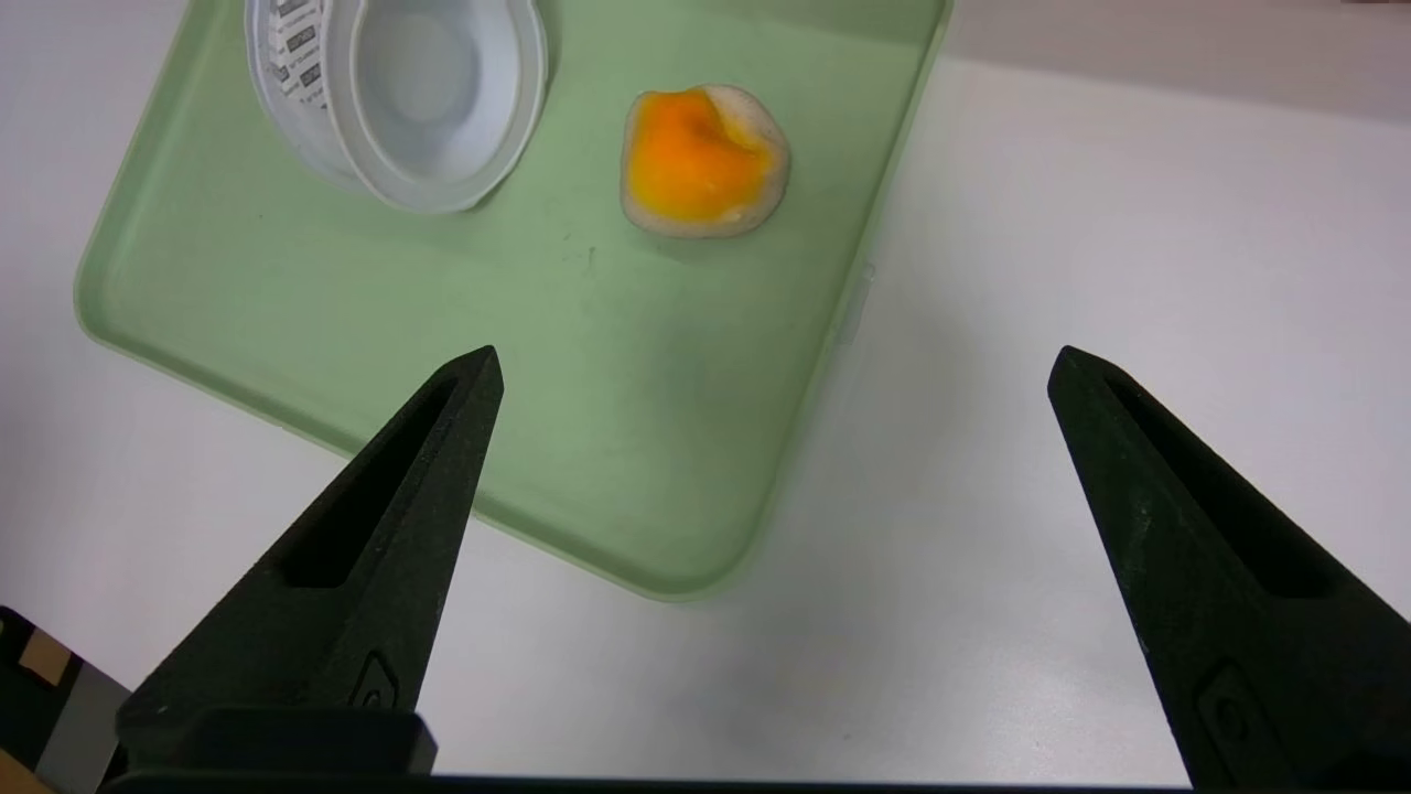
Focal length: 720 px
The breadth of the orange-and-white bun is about 5.9cm.
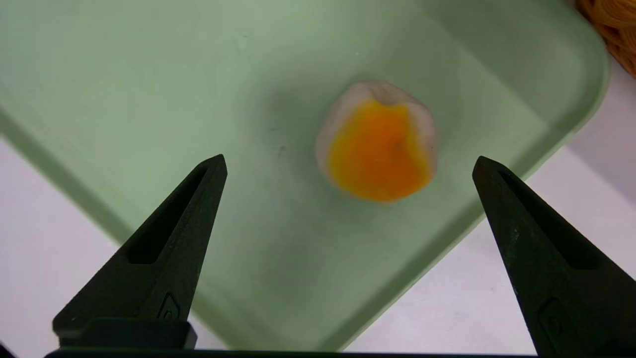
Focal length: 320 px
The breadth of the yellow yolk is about 4.5cm.
